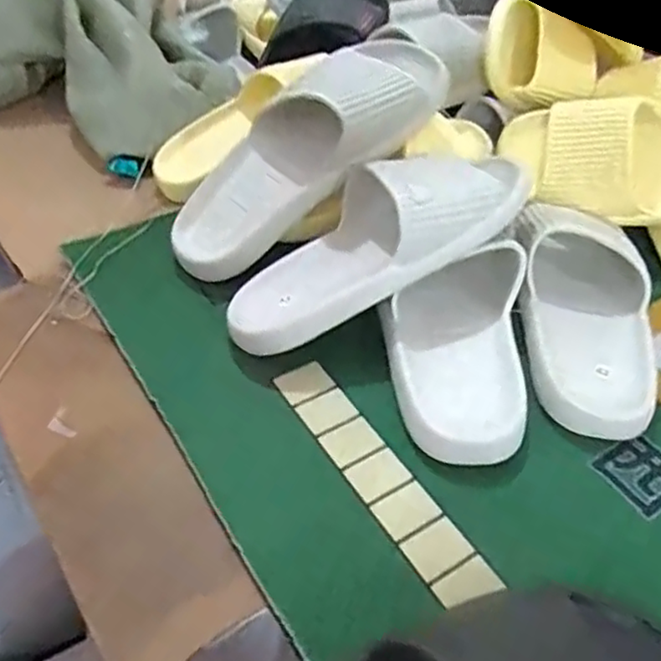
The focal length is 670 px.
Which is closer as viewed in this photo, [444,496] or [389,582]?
[389,582]

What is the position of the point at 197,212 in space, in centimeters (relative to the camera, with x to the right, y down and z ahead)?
(-11.5, -10.2, 58.0)

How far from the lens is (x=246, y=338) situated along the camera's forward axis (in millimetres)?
490

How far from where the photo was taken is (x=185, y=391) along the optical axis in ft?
1.573

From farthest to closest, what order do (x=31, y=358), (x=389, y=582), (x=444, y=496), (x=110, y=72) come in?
1. (x=110, y=72)
2. (x=31, y=358)
3. (x=444, y=496)
4. (x=389, y=582)

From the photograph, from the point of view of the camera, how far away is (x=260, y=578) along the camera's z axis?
0.393 meters

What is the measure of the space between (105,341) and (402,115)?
0.994 feet

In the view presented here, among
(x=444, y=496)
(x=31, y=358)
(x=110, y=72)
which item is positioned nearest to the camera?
(x=444, y=496)

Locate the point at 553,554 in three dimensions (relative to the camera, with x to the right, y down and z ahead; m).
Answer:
(0.137, 0.138, 0.413)

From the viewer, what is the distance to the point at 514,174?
545mm

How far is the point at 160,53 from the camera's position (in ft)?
2.411

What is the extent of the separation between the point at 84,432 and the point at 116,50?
1.507 feet

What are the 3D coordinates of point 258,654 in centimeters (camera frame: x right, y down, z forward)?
(-3.9, 17.6, 36.3)

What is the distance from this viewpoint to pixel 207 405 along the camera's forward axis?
47.2 cm

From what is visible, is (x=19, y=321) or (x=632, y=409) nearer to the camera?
(x=632, y=409)

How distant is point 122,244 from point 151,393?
18.5 cm

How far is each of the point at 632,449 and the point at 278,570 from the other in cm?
26.5

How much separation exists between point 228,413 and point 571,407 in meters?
0.247

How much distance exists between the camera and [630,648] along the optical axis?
33.6cm

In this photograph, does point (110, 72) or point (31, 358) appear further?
point (110, 72)

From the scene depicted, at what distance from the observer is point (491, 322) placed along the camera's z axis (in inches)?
20.55

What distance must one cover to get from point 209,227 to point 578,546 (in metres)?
0.372

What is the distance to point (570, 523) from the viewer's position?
428 millimetres
